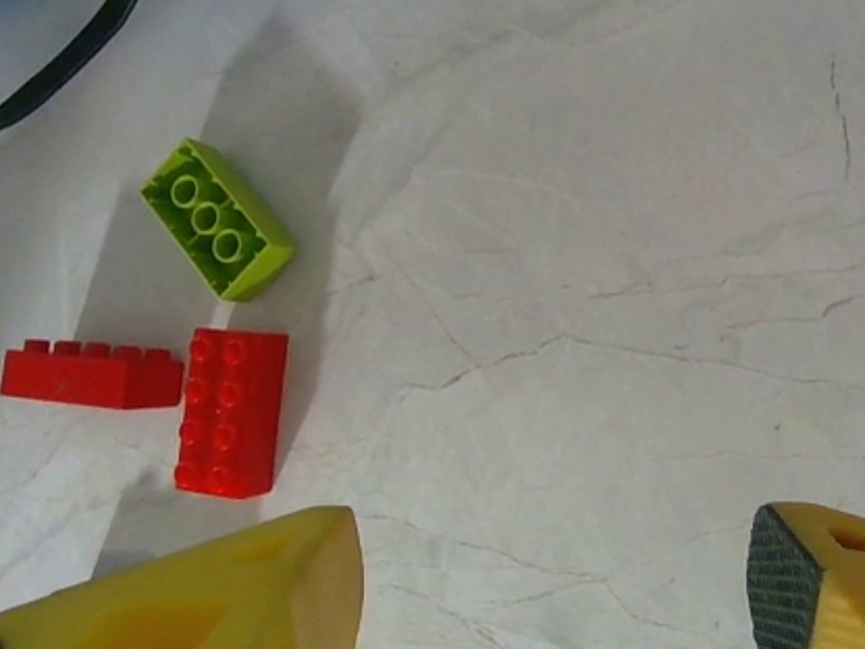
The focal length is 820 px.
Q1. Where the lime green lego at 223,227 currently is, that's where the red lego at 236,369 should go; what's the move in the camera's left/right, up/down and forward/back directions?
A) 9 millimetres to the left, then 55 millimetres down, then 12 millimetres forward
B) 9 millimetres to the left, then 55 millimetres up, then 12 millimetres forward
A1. B

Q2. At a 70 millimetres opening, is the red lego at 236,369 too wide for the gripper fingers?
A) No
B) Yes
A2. A

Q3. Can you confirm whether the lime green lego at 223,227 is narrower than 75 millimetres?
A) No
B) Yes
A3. B

